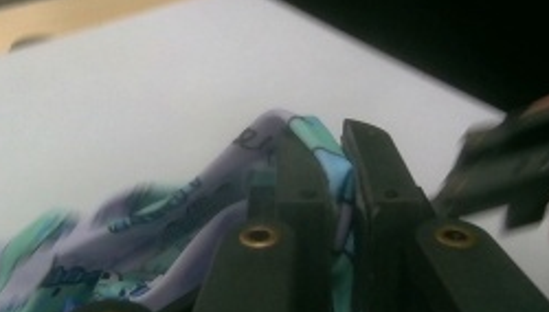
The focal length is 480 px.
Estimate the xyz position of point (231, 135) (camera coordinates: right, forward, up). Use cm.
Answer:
(-3.2, 35.9, 1.6)

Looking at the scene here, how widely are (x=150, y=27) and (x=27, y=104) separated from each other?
152 millimetres

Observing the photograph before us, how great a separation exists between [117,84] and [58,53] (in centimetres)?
6.2

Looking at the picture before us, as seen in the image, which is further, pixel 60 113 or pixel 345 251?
pixel 60 113

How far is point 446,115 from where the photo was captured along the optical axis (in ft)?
1.429

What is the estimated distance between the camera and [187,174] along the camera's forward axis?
12.59 inches

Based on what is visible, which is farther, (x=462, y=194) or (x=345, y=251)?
(x=462, y=194)

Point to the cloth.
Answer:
[148,231]

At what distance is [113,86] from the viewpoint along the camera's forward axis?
37.4cm

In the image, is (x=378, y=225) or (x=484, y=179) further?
(x=484, y=179)

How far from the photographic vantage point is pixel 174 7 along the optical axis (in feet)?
1.604

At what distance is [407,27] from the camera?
3.530 ft

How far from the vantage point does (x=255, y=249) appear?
0.068 metres

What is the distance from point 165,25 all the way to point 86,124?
0.534 ft

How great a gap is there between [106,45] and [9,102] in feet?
0.347

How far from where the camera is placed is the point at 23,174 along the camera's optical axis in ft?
0.959

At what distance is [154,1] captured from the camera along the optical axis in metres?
0.538

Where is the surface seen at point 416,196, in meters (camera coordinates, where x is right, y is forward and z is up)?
(0.024, 0.079, -0.007)
